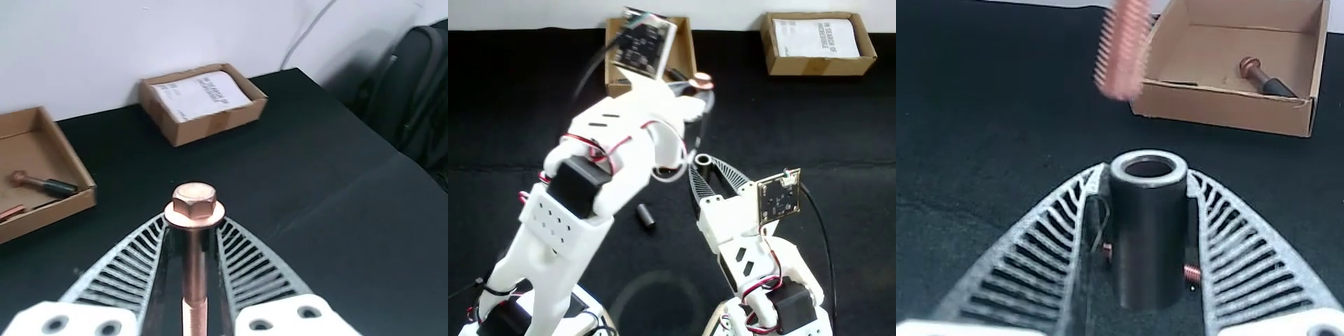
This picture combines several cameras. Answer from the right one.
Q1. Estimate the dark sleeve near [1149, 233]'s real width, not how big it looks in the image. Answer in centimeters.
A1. 1.9 cm

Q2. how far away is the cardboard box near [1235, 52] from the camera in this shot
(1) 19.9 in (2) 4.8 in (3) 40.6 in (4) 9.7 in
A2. 1

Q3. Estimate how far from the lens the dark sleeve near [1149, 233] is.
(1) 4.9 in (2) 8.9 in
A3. 1

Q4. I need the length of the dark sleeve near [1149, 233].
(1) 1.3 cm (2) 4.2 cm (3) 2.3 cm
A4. 2

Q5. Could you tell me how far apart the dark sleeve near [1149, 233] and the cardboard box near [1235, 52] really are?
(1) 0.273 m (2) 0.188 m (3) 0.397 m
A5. 3

